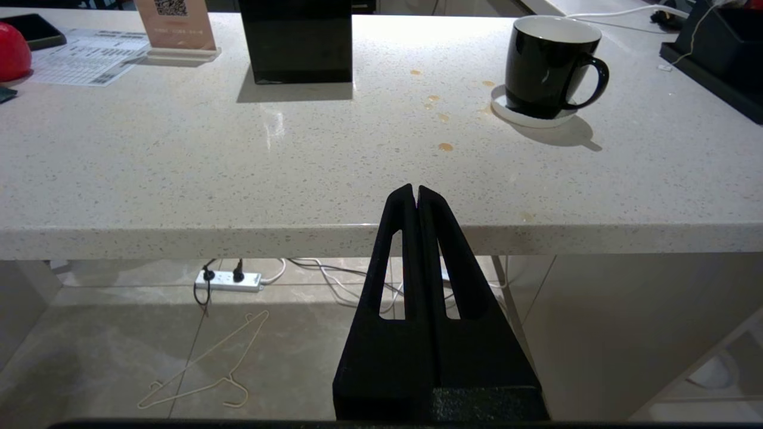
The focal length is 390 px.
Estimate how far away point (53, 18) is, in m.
0.720
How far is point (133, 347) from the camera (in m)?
1.170
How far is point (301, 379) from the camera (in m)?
1.100
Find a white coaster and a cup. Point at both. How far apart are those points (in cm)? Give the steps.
White coaster: at (533, 123), depth ≈ 45.9 cm
Cup: at (555, 42), depth ≈ 40.2 cm
Difference across the image ≈ 7.1 cm
Depth difference = 45.9 − 40.2 = 5.7 cm
Total distance = √(difference across the image² + depth difference²) = √(7.1² + 5.7²) = 9.1 cm
